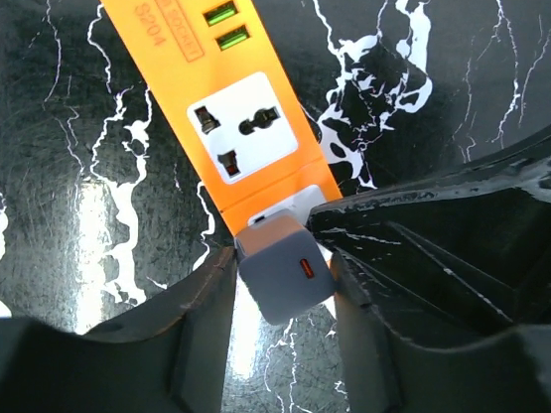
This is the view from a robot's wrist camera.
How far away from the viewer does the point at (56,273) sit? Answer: About 18.1 centimetres
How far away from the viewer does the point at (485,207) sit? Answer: About 11.0 centimetres
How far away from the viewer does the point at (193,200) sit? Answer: About 18.5 centimetres
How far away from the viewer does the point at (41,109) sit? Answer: About 16.8 centimetres
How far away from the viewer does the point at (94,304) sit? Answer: About 18.7 centimetres
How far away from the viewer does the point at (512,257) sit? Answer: About 11.0 centimetres
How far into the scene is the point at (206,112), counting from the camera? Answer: About 14.8 centimetres
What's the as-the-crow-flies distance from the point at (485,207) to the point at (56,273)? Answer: About 18.0 centimetres
